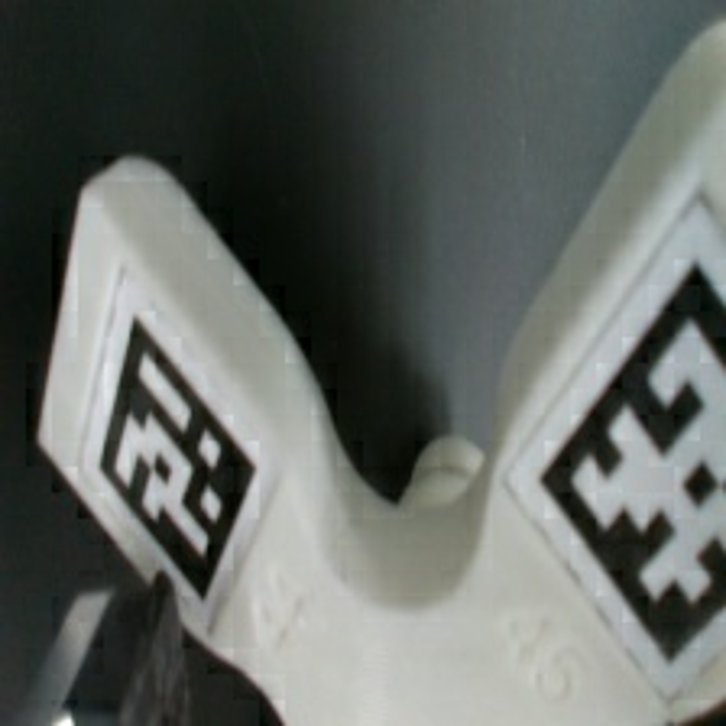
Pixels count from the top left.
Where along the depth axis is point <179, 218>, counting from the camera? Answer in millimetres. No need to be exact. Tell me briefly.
Roughly 72 mm from the viewpoint.
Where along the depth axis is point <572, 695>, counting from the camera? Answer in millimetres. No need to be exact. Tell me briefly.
Roughly 62 mm from the viewpoint.
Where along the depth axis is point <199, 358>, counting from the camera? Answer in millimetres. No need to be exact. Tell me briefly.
Roughly 67 mm from the viewpoint.
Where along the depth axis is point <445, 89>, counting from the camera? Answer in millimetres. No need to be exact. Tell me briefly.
Roughly 95 mm from the viewpoint.
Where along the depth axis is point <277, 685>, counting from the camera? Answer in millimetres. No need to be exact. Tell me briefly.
Roughly 72 mm from the viewpoint.
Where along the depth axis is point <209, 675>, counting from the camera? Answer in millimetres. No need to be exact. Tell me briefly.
Roughly 110 mm from the viewpoint.
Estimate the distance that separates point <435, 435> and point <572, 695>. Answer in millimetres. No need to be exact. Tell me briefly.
Approximately 52 mm.
